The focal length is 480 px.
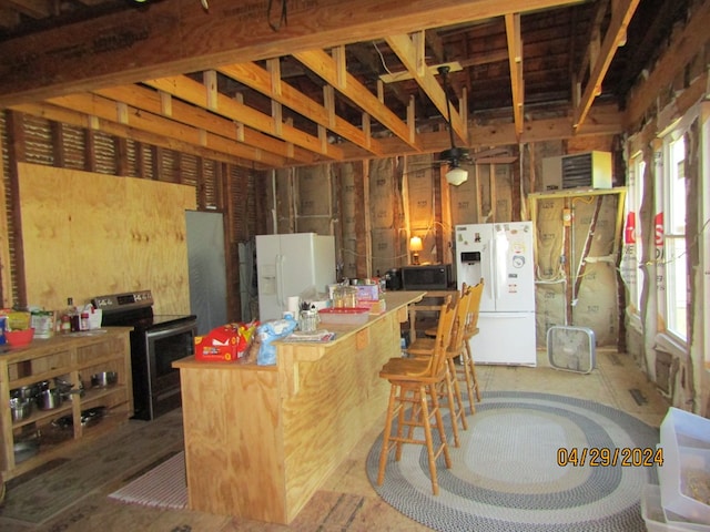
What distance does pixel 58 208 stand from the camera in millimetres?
4125

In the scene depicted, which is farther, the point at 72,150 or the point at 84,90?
the point at 72,150

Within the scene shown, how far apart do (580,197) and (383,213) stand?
8.20ft

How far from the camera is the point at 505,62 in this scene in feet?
16.5

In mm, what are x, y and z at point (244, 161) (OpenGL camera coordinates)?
(-1529, 1452, -6633)

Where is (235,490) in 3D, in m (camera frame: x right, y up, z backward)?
(-0.66, -1.24, -2.63)

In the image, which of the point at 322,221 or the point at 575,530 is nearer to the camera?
the point at 575,530

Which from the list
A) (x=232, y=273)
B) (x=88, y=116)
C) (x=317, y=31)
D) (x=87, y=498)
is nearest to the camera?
(x=317, y=31)

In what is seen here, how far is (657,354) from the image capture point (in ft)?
14.4

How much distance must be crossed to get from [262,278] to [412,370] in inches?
141

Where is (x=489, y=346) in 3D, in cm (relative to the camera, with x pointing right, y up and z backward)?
(157, -94, -557)

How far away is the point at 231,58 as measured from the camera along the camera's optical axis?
8.53ft

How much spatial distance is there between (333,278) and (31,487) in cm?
409

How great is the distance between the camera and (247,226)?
6855mm

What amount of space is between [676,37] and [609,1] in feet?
2.56

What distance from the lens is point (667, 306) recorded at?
432 cm

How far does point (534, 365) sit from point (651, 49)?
11.0 feet

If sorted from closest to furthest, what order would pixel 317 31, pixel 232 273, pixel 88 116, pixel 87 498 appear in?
pixel 317 31 → pixel 87 498 → pixel 88 116 → pixel 232 273

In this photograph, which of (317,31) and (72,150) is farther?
(72,150)

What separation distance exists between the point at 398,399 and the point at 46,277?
3087 mm

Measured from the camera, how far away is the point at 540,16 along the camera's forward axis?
3979mm

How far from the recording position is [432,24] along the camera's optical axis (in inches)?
91.1

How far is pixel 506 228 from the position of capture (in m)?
5.47
